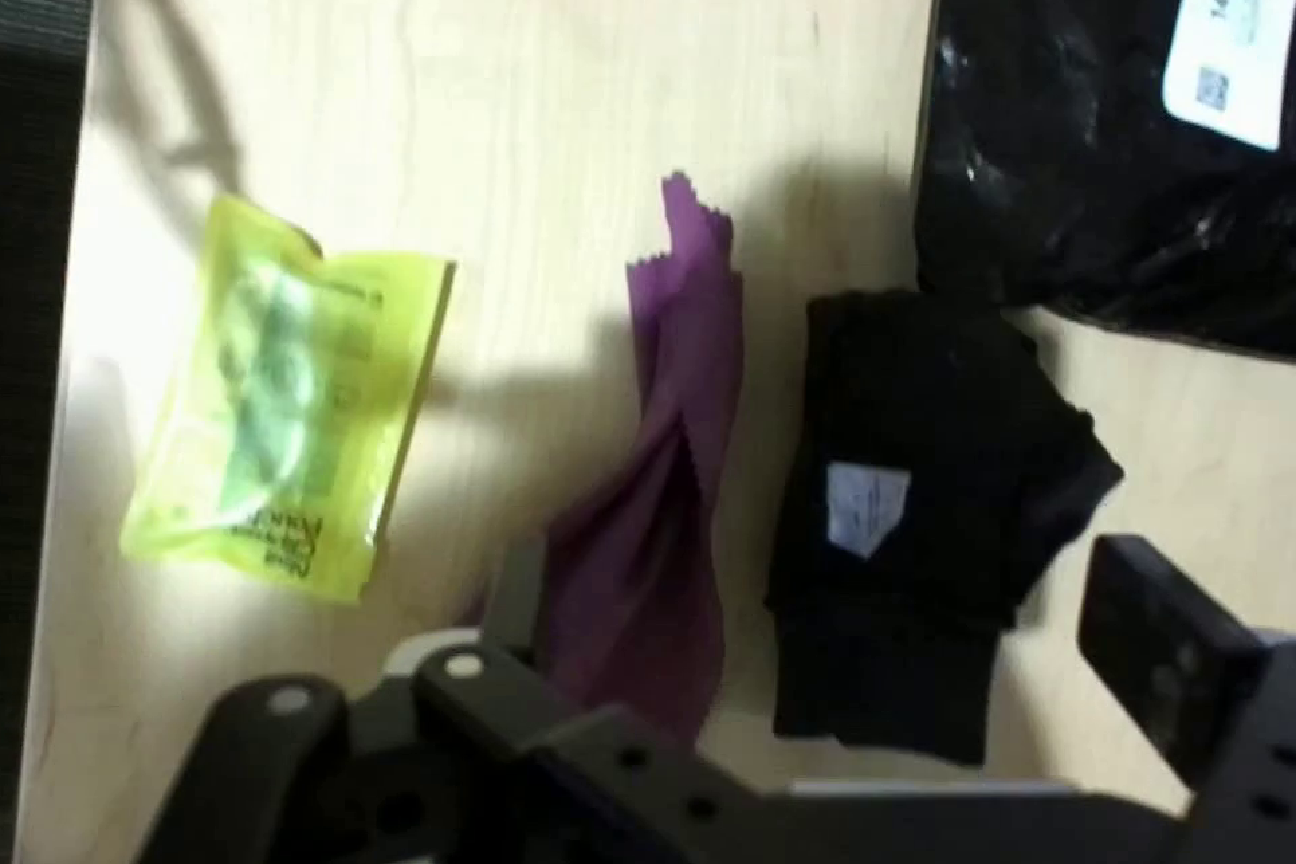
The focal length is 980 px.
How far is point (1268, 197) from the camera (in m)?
0.308
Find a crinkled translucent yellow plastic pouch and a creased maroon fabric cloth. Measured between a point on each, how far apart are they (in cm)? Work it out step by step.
Crinkled translucent yellow plastic pouch: at (293, 423), depth ≈ 27.2 cm
Creased maroon fabric cloth: at (643, 569), depth ≈ 29.4 cm
Difference across the image ≈ 10.6 cm
Depth difference = 29.4 - 27.2 = 2.2 cm
Straight-line distance = sqrt(difference across the image^2 + depth difference^2) = sqrt(10.6^2 + 2.2^2) = 10.8 cm
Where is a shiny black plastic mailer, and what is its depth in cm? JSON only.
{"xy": [1185, 246], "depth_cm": 30.8}
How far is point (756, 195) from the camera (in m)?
0.307
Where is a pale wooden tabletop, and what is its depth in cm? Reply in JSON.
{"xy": [526, 113], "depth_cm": 28.5}
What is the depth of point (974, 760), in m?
0.293
